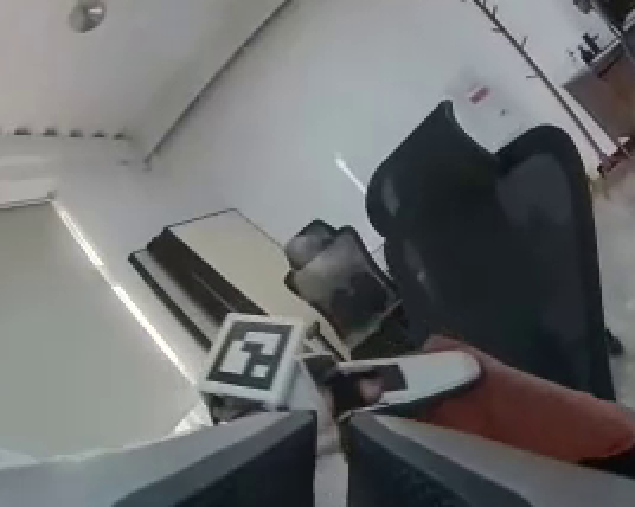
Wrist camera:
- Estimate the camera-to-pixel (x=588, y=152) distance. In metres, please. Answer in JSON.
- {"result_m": 2.20}
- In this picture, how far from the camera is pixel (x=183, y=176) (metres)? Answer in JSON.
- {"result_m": 3.25}
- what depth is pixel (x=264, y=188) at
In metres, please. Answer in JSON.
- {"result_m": 3.08}
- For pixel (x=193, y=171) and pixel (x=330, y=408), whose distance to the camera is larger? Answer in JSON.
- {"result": "pixel (x=193, y=171)"}
